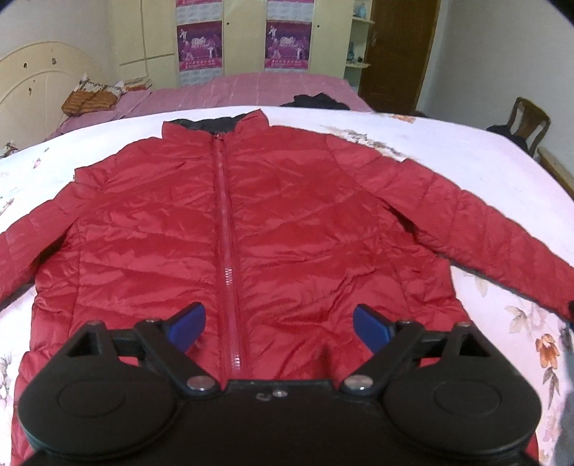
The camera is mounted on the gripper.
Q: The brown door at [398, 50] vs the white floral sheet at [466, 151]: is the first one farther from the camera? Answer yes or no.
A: yes
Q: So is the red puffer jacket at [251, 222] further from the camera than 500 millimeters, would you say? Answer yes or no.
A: no
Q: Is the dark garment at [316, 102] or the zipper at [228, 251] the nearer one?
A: the zipper
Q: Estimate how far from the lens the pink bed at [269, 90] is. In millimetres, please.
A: 1435 millimeters
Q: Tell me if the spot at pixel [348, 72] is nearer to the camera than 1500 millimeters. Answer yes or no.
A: no
